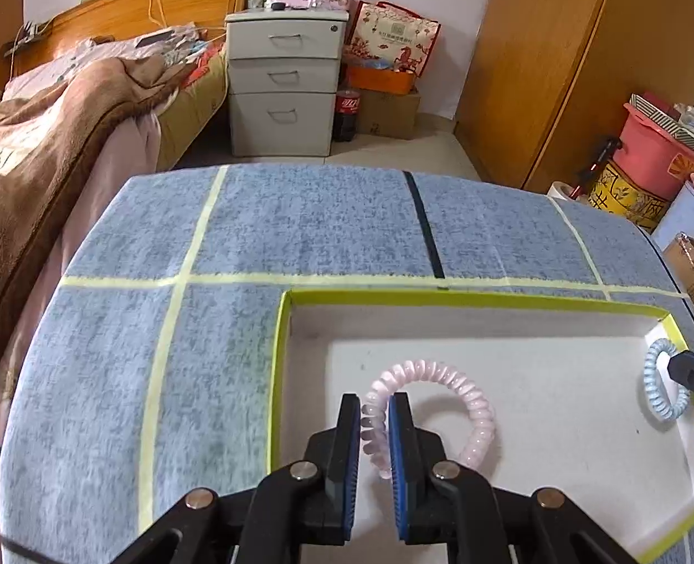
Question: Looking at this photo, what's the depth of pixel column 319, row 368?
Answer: about 0.156 metres

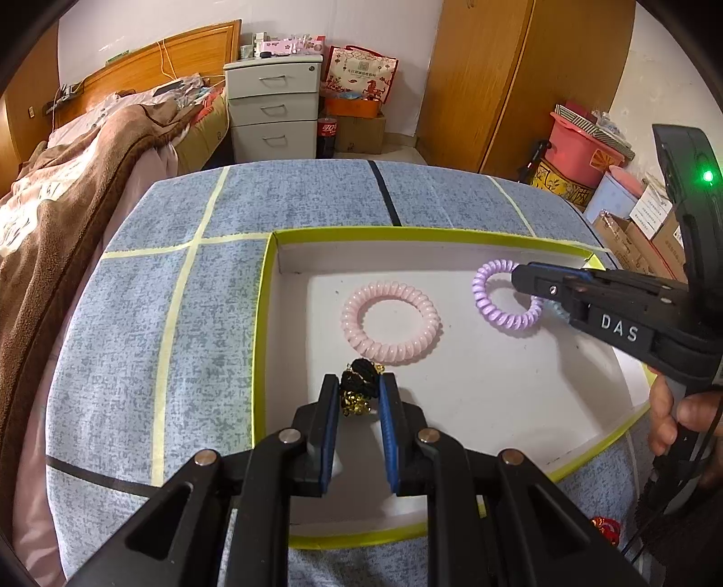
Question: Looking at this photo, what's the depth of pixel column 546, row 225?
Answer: about 0.255 metres

